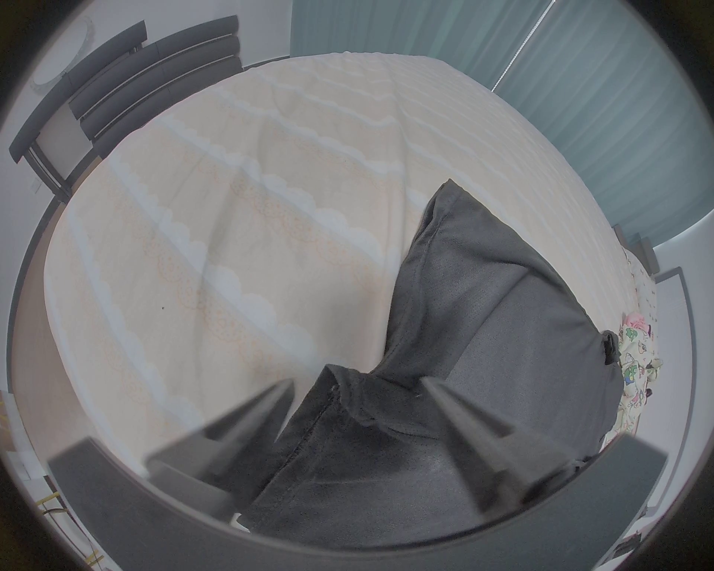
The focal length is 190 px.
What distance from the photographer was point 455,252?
13.8 cm

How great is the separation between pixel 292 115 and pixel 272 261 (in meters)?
0.186

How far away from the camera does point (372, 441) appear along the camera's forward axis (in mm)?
87

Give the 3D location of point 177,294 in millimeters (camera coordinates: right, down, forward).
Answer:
(-112, 6, 95)

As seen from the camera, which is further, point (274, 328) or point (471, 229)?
point (471, 229)

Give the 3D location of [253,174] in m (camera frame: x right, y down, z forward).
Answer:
(-0.083, -0.089, 0.132)

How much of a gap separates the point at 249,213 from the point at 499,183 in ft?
0.947

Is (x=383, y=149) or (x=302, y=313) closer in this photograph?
(x=302, y=313)

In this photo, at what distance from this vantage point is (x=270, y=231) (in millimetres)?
121

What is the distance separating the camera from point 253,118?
156mm

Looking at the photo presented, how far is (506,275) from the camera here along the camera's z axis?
0.142m

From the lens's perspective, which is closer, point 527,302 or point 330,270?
point 330,270

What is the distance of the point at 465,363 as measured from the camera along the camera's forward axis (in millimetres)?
116

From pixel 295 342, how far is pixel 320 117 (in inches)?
9.21

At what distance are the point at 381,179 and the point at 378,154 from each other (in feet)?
0.122

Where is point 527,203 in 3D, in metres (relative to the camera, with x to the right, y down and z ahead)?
(0.249, -0.120, 0.210)

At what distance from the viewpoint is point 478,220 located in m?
0.143

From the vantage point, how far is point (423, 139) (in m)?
0.193

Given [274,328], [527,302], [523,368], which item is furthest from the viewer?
[527,302]

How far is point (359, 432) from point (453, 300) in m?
0.100

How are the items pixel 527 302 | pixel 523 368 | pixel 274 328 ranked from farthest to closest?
pixel 527 302 → pixel 523 368 → pixel 274 328

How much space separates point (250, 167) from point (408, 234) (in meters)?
0.141

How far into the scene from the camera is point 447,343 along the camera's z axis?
0.373 ft
